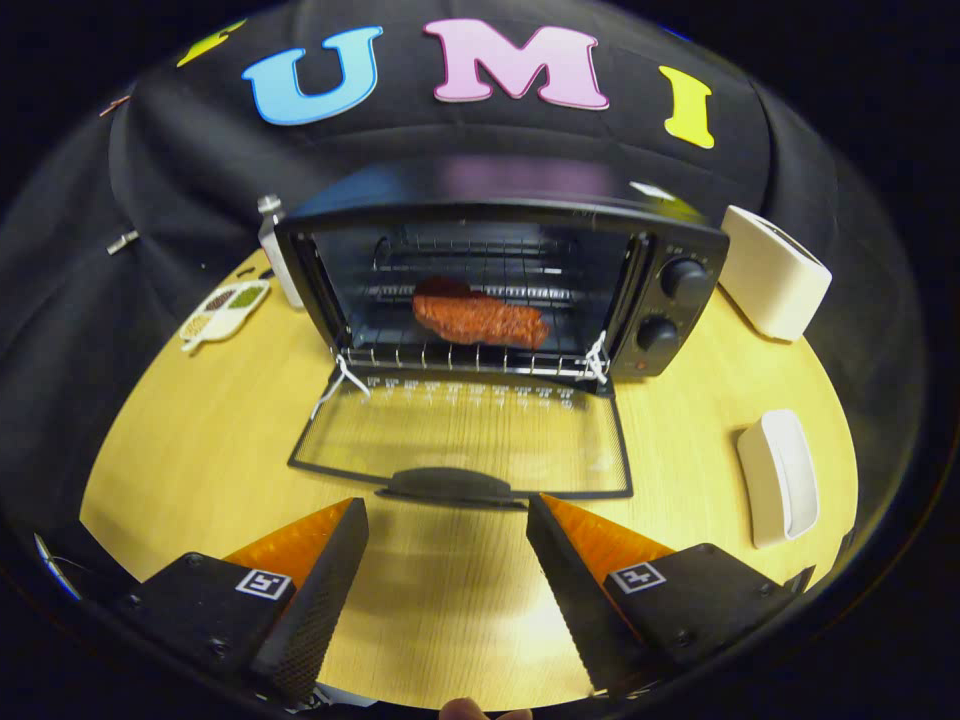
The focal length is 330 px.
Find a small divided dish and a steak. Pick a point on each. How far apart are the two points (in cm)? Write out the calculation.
Small divided dish: at (224, 312), depth ~ 45.4 cm
Steak: at (479, 318), depth ~ 23.6 cm
Gap across the image ~ 40.0 cm
Depth gap = 45.4 - 23.6 = 21.8 cm
Straight-line distance = sqrt(gap across the image**2 + depth gap**2) = sqrt(40.0**2 + 21.8**2) = 45.6 cm
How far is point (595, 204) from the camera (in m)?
0.161
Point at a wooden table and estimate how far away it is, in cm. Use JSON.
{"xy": [192, 440], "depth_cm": 31.1}
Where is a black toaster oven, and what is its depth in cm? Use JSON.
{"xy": [673, 300], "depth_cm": 19.1}
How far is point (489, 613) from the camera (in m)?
0.171
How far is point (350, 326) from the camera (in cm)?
31.5
